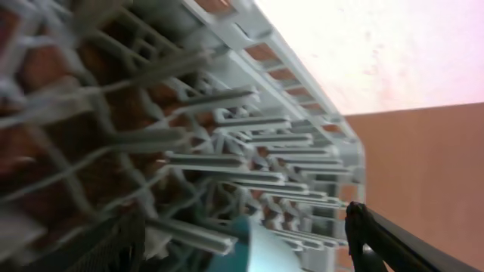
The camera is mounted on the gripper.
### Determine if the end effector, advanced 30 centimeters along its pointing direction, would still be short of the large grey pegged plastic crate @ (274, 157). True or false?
false

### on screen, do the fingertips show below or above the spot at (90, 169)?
In the photo, the fingertips are below the spot at (90, 169).

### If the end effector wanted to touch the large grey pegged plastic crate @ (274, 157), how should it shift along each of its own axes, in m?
Move 0.05 meters right, 0.10 meters down and 0.23 meters forward.

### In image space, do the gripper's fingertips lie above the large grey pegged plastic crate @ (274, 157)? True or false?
False.

